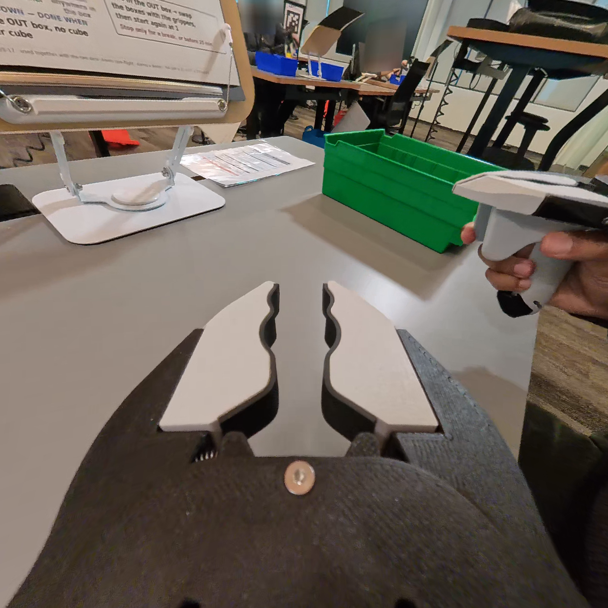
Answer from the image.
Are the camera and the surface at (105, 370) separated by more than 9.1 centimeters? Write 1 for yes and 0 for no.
1
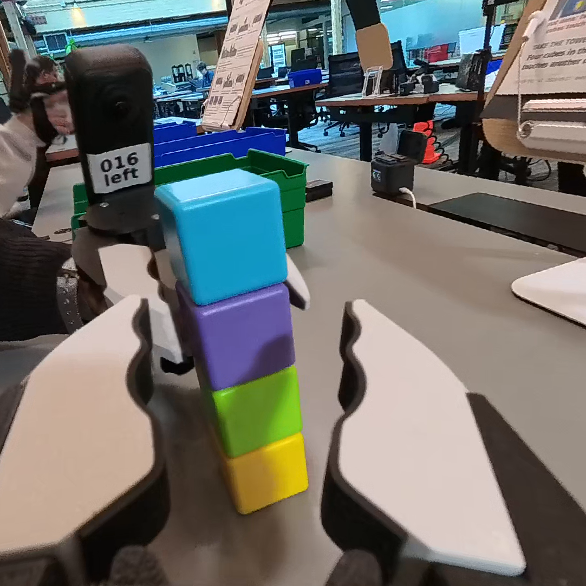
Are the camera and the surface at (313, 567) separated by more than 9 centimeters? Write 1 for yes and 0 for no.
1
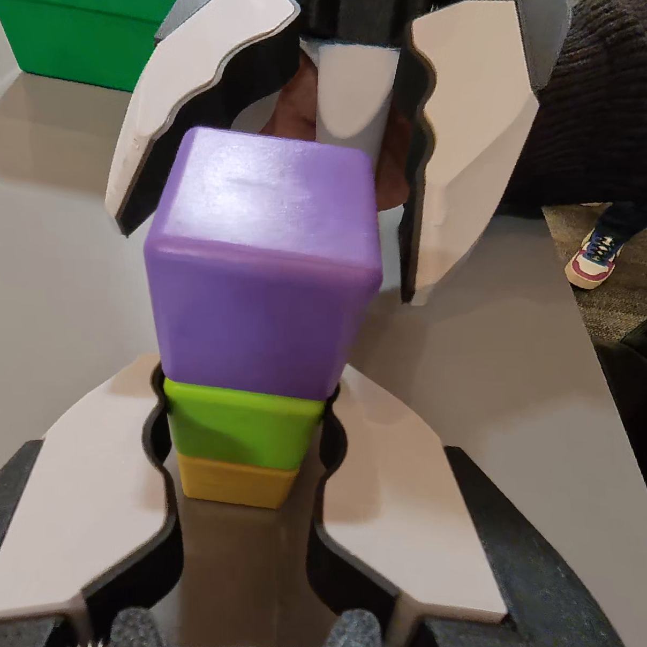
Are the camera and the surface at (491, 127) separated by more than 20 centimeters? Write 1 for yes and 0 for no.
0
